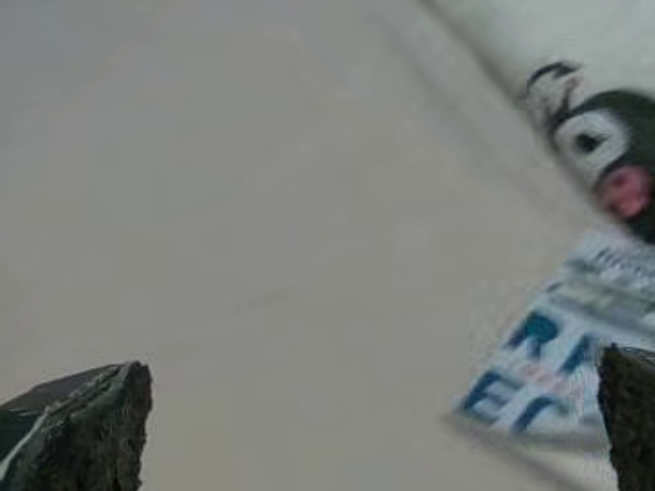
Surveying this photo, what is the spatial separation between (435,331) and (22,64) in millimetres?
568

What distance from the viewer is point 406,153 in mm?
626

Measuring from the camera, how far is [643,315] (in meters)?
0.468

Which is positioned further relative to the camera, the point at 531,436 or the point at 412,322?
the point at 412,322

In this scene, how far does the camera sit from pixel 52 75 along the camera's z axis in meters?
0.777

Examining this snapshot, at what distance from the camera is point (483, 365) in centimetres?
45.7

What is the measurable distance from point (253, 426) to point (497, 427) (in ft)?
0.480

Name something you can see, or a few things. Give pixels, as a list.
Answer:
- packet (639, 338)

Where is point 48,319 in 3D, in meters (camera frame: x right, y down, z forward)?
(-0.198, 0.053, 0.506)

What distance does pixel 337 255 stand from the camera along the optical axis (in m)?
0.543

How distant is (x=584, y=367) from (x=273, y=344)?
0.199 meters

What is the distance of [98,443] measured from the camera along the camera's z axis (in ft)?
0.276

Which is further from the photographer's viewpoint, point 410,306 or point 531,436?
point 410,306

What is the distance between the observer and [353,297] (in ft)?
1.675

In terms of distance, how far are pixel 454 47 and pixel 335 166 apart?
0.219 m

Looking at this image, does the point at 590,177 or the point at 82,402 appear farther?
the point at 590,177

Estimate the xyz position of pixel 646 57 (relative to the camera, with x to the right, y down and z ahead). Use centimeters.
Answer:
(26.4, -15.4, 61.8)

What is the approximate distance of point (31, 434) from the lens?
0.235 ft
